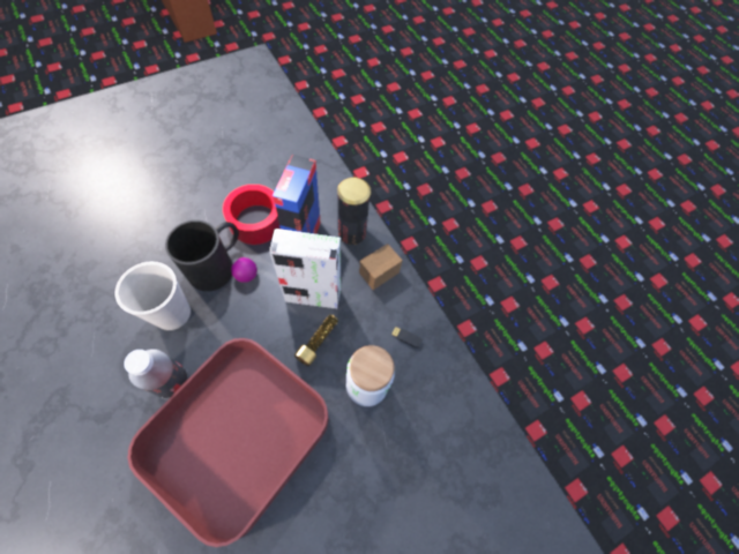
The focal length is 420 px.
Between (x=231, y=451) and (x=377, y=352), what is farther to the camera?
(x=231, y=451)

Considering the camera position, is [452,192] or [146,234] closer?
[146,234]

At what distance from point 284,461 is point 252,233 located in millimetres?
375

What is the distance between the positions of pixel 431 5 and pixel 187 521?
8.442ft

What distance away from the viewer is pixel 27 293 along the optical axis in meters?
0.697

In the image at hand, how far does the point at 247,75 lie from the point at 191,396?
0.722 meters

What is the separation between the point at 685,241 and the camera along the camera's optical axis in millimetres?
1681

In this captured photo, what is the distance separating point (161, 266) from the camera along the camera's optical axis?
620 millimetres

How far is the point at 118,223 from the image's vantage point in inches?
30.18

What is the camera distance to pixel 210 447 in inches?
23.93

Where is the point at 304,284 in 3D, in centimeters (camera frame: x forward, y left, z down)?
(64.4, 10.1, 1.2)

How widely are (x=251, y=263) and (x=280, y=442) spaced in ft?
0.952

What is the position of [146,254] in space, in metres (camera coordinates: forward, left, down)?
(0.742, 0.398, -0.040)

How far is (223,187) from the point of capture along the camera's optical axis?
0.816 metres

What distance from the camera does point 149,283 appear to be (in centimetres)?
65.3

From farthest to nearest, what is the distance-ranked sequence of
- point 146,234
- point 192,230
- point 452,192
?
point 452,192 > point 146,234 > point 192,230

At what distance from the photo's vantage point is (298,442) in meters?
0.618
